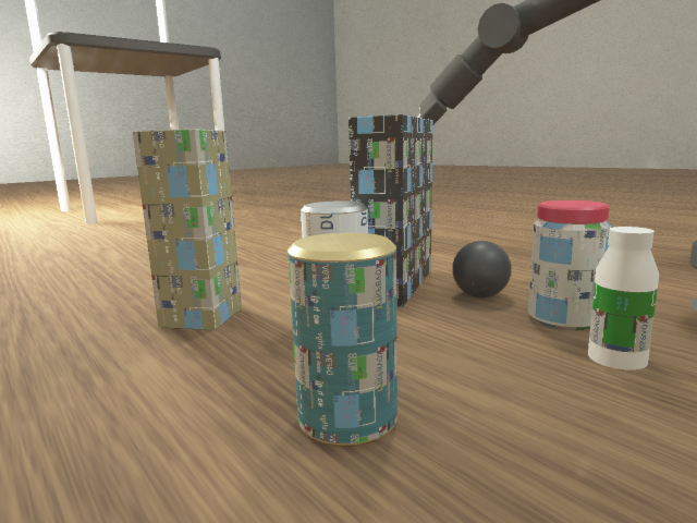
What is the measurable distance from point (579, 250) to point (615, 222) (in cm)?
69.7

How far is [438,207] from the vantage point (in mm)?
1349

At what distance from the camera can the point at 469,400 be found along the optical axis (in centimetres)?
34.0

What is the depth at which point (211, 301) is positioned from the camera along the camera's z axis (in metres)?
0.48

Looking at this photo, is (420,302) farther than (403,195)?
Yes

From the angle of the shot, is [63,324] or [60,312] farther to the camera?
[60,312]

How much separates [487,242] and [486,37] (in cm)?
38.2

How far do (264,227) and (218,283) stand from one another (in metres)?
0.63

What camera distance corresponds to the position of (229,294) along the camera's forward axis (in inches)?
20.38

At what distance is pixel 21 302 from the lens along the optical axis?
0.60 metres

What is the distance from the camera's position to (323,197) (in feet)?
5.56

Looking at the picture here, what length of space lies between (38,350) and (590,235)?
0.52 metres

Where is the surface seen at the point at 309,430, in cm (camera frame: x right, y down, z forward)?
(-2.4, 10.5, 29.6)

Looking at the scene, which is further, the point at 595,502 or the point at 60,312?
the point at 60,312

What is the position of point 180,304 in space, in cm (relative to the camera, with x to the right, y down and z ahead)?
(-17.1, 4.4, 48.7)

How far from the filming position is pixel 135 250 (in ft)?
2.94

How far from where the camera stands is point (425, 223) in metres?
0.63

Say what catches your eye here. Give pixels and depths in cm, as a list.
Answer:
- can (344, 336): 27.1 cm
- box (188, 226): 46.4 cm
- jar (566, 262): 44.0 cm
